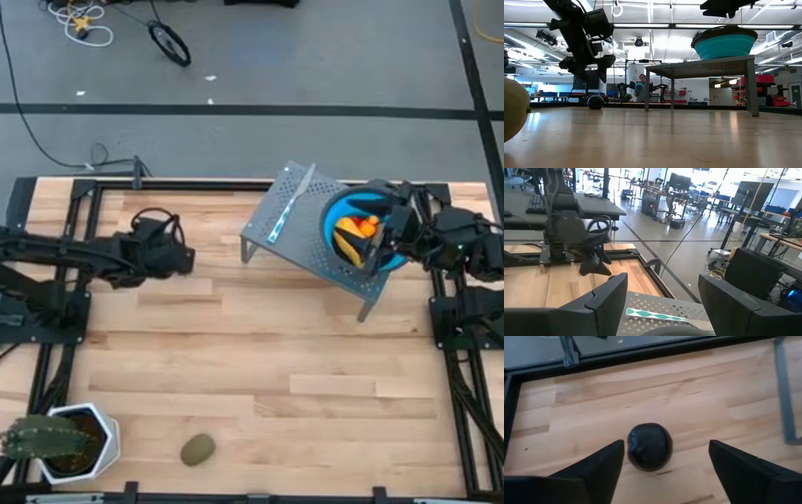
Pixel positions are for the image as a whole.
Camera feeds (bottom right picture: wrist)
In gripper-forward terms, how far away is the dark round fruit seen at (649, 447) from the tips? roughly 48 millimeters
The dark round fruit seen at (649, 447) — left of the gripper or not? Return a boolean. true
